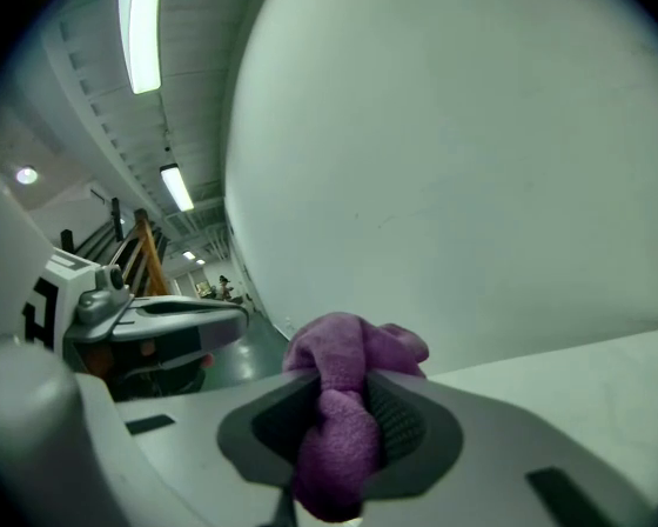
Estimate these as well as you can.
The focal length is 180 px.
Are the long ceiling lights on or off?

The long ceiling lights are on.

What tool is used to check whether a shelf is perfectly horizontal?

A spirit level

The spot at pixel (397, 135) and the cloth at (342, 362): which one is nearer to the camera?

The cloth at (342, 362)

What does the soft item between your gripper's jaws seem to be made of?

Fluffy fabric

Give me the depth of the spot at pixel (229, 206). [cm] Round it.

234 cm

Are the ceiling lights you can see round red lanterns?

No, the main ceiling lights are long, white, and rectangular.

